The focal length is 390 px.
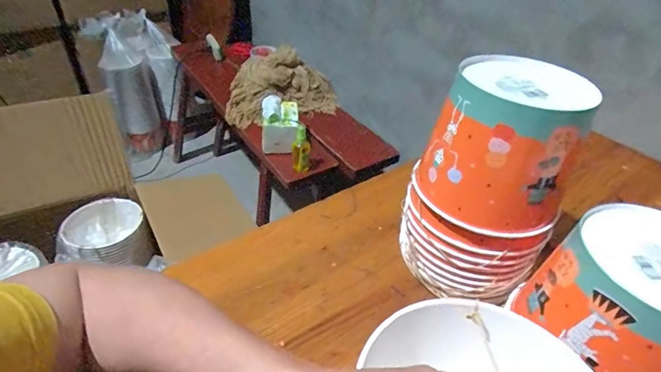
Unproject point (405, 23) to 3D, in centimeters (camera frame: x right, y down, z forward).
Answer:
(23.3, -50.2, 120.4)

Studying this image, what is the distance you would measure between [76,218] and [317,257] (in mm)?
691

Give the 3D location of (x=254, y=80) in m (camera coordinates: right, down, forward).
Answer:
(-0.221, -0.307, 1.128)

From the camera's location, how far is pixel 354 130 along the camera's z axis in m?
1.229

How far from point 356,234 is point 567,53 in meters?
0.631

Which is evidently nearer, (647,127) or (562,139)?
(562,139)

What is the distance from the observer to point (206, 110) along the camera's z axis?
1766mm

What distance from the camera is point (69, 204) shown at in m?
0.965

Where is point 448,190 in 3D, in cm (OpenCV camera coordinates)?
(12.2, 0.4, 40.5)

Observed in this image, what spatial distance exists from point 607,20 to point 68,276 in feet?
3.001

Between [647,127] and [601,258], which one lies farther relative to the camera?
[647,127]

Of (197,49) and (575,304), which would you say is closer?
(575,304)

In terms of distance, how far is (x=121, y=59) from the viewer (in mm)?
1517

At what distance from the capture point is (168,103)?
1656 millimetres

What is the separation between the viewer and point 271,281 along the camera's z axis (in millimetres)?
481

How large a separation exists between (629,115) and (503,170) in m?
0.559

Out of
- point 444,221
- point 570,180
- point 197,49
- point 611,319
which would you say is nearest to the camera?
point 611,319

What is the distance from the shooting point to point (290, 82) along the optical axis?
1.188m

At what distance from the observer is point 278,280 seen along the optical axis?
18.99 inches

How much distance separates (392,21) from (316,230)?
2.973ft

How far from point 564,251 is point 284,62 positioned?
0.983 metres

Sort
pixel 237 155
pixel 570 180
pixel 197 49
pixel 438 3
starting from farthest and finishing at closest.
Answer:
pixel 237 155 → pixel 197 49 → pixel 438 3 → pixel 570 180

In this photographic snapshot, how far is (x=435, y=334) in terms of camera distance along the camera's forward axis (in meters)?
0.296
